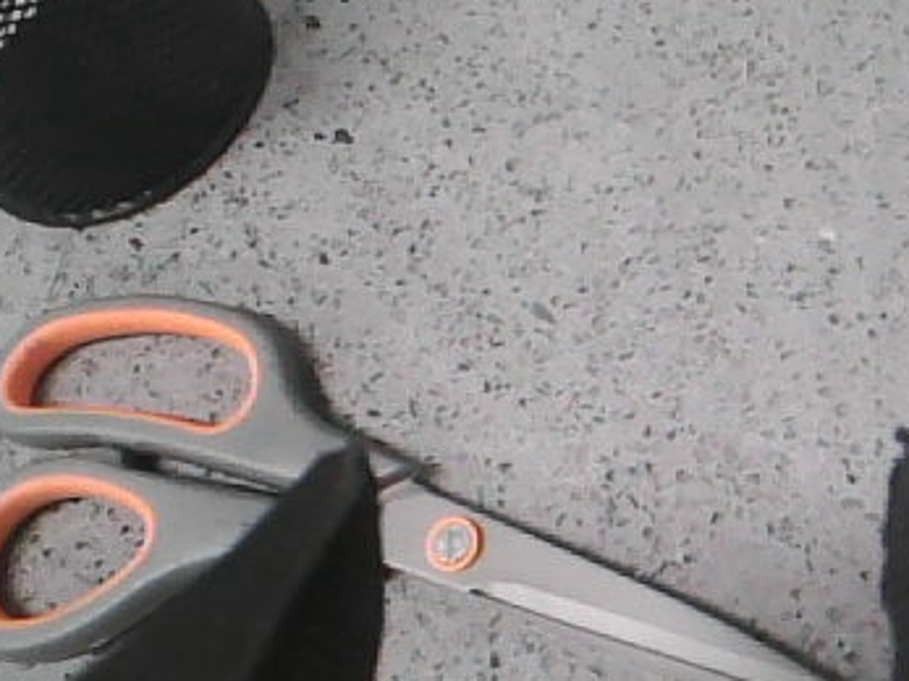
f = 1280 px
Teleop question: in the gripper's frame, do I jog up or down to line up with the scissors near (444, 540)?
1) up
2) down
2) down
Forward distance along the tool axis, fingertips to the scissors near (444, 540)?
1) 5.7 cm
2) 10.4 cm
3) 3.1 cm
2) 10.4 cm
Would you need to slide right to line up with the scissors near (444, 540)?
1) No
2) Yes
1) No
